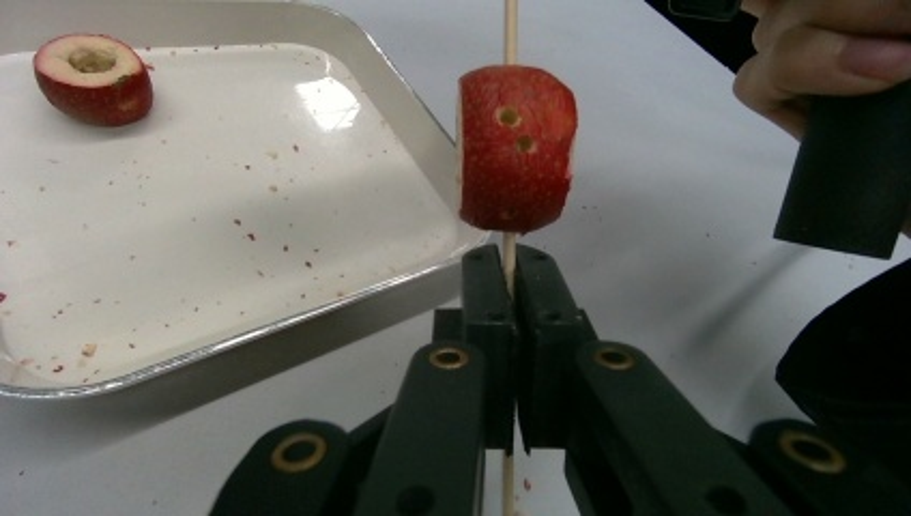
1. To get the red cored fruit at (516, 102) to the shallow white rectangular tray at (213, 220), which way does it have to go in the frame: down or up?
down
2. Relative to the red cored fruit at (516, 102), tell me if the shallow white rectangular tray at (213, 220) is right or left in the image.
left
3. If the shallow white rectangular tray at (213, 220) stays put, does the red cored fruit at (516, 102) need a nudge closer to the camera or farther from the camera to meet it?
farther
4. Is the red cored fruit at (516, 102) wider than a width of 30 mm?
no
